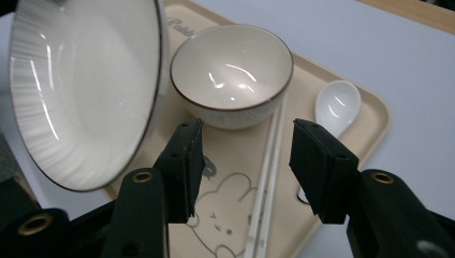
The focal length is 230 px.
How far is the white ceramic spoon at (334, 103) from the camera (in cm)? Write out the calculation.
Physical size ≈ 4.3 cm
Endpoints: (321, 91), (353, 120)
Size in the image = √((353 − 321)² + (120 − 91)²) = 43 px
Depth = focal length × physical size / size in the image = 230 × 4.3 / 43 = 23.0 cm
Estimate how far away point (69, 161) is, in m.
0.186
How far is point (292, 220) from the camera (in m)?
0.201
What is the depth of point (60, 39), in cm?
21.0
